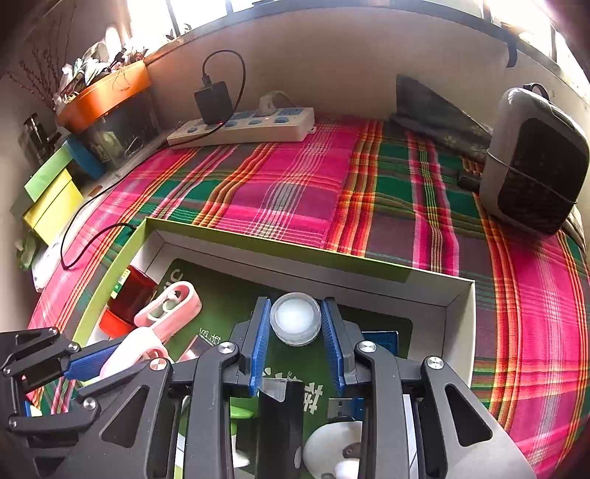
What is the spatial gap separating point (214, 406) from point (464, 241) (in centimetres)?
19.8

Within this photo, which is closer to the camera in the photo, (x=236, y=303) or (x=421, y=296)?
(x=421, y=296)

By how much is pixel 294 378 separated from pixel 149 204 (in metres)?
0.261

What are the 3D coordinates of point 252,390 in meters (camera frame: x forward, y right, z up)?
(0.065, -0.014, -0.048)

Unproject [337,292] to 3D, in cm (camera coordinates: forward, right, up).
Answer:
(13.5, 2.7, -2.7)

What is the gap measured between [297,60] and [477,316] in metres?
0.392

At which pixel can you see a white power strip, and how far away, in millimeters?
(243, 126), 280 millimeters

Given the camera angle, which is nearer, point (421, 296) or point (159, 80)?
point (421, 296)

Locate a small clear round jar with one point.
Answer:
[295, 322]

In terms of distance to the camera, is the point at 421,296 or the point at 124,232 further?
the point at 124,232

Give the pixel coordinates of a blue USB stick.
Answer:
[347,405]

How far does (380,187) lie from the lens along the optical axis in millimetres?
198

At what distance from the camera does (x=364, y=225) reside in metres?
0.171

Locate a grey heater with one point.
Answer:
(535, 161)

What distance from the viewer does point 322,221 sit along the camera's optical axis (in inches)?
7.05

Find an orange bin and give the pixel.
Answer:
(107, 91)

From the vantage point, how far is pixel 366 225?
171 mm

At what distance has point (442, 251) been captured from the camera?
0.146 meters

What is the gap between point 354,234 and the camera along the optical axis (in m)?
0.168

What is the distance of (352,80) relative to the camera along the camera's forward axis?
0.265 meters

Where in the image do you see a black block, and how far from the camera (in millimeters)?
(282, 424), 75 millimeters

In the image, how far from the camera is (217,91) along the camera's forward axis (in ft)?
0.889

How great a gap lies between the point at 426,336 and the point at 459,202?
0.144 m
